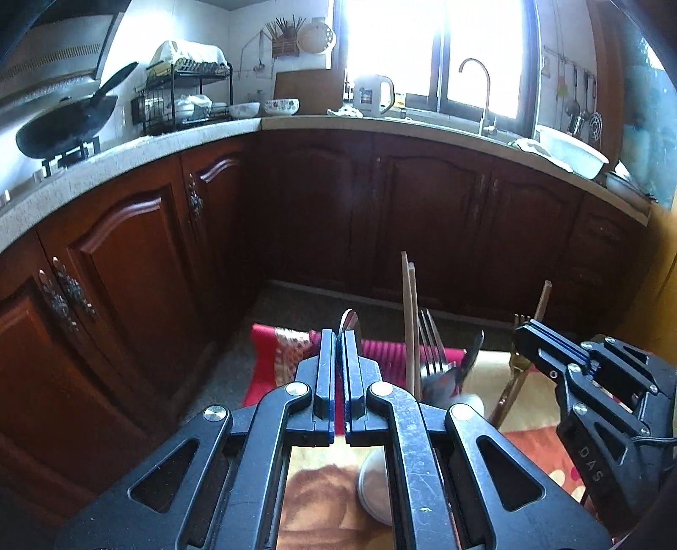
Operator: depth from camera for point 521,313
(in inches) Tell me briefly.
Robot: Point 521,313 appears at a camera distance of 37.6 in.
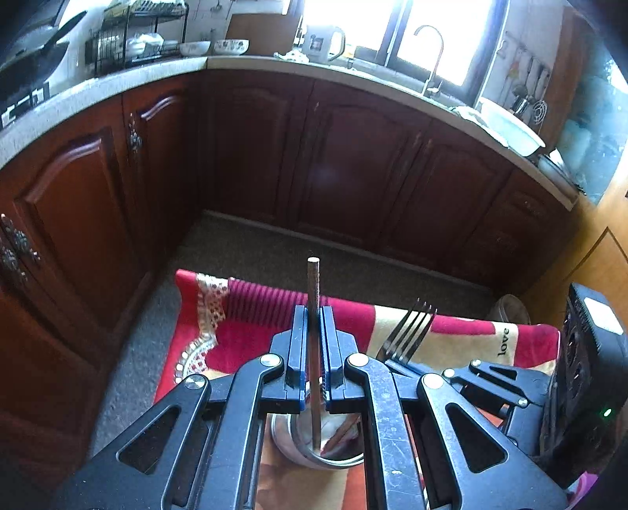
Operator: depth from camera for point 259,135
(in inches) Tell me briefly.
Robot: Point 259,135 appears at a camera distance of 31.7 in.
